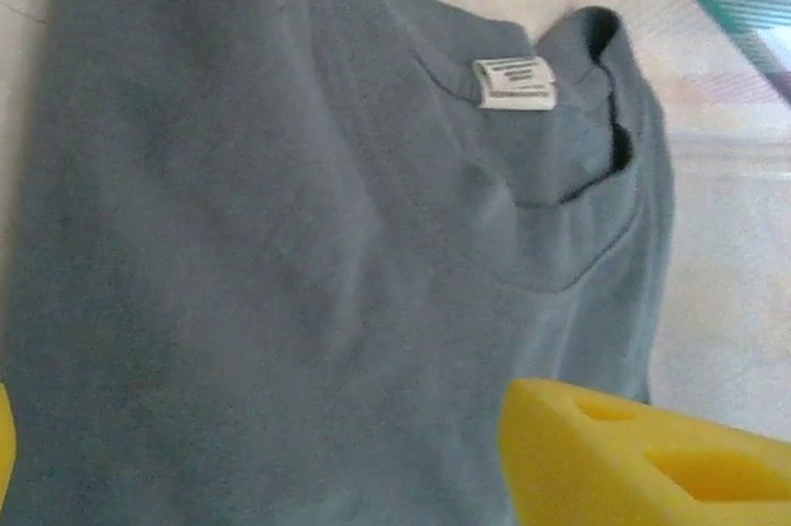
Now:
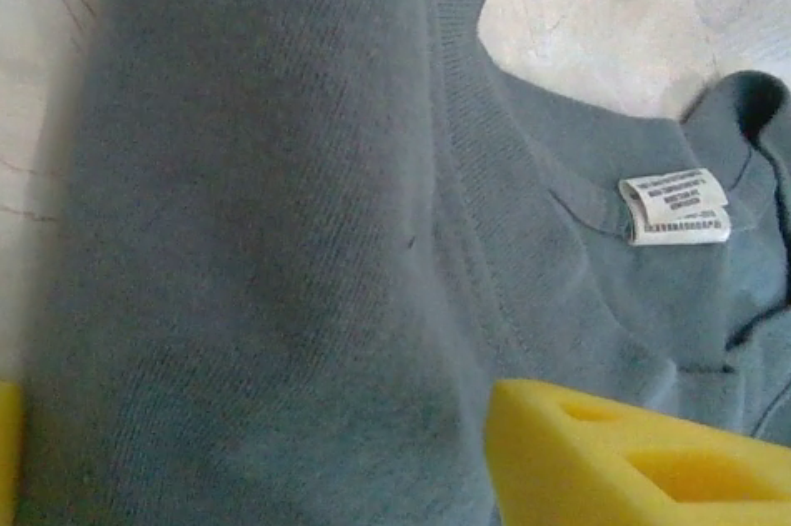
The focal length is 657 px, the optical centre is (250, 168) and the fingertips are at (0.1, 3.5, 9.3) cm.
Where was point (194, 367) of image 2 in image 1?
[139, 90]
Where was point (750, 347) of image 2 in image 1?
[580, 203]
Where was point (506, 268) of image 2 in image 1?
[371, 92]
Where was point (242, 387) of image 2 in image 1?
[170, 102]
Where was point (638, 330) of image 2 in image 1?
[479, 160]
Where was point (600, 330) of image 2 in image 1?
[446, 153]
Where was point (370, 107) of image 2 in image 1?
out of view
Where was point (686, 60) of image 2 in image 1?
out of view
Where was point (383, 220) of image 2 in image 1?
out of view
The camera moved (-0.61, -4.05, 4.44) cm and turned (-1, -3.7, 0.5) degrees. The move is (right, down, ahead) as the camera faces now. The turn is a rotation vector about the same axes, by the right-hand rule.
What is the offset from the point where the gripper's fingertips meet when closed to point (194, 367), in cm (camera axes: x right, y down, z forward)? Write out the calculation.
Match in image 1: (139, 90)
Lens distortion: small
Without the rotation = (139, 90) rotated by (1, 3.7, -0.5) degrees = (181, 80)
Shift in y = 80 − 367 = -287 px
Pixels from centre = 80 − 168 = -88 px
Depth = (focal length × move down − pixels from centre × move ahead) / shift = (657 × (-4.05) − (-88) × 4.44) / (-287) = (-2660.85 − (-390.72)) / (-287) = -2270.13 / (-287) = 7.9 cm
Right of the camera = (x − centre x) × depth / focal length = (194 − 250) × 7.9 / 657 = -0.7 cm
Down from the camera = (y − centre y) × depth / focal length = (367 − 168) × 7.9 / 657 = 2.4 cm
Offset = (right, down, depth) − fingertips = (-0.7, 2.4, 7.9) − (0.1, 3.5, 9.3) = (-0.8, -1.1, -1.4) cm
If I closed now, would that point be between the fingertips? maybe
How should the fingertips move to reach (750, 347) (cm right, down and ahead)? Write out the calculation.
Match in image 1: (580, 203)
Lens distortion: small
Without the rotation = (580, 203) rotated by (1, 3.7, -0.5) degrees = (635, 189)
Shift in y = 189 − 347 = -158 px
Pixels from centre = 189 − 168 = 21 px
Depth = (focal length × move down − pixels from centre × move ahead) / shift = (657 × (-4.05) − 21 × 4.44) / (-158) = (-2660.85 − 93.24) / (-158) = -2754.09 / (-158) = 17.4 cm
Right of the camera ≈ 13.5 cm
Down from the camera ≈ 4.8 cm
Offset = (right, down, depth) − fingertips = (13.5, 4.8, 17.4) − (0.1, 3.5, 9.3) = (13.4, 1.3, 8.1) cm
If I closed now, would that point be between the fingertips? no
